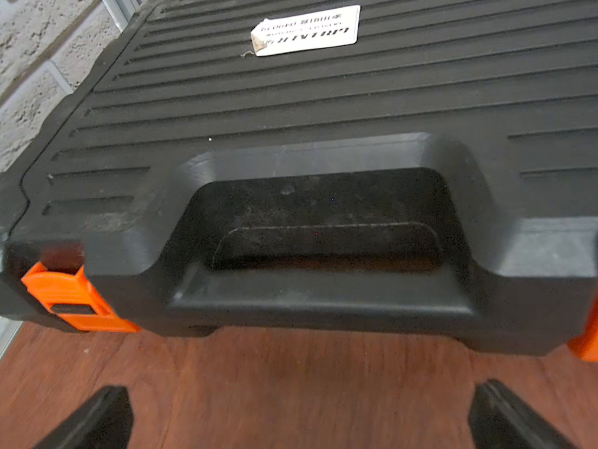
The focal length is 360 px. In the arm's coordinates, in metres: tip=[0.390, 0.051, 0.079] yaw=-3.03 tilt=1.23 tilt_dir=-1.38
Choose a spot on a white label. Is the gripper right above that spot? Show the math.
White label: pixel (316, 30)
Spot straight below the gripper: (342, 444)
Error right in the picture ~ 0.008 m, after correcting for the viewing angle (in raw pixels, the point is left of the landing spot)
Error up in the picture ~ 0.173 m
Picture right, in the arm's axes = (cos(yaw), sin(yaw)) = (cos(-3.03), sin(-3.03)) = (-0.994, -0.111)
Picture up, in the arm's axes = (-sin(yaw), cos(yaw)) = (0.111, -0.994)
Move = error right * picture right + error up * picture up = 0.008 * (-0.994, -0.111) + 0.173 * (0.111, -0.994) = (0.011, -0.173) m
New position = tip + move = (0.390, 0.051) + (0.011, -0.173) = (0.401, -0.122) m
Length of the move = sqrt(0.011**2 + (-0.173)**2) = 0.173 m
Lined up (within 0.02 m)? 0.173 >= 0.02, so no
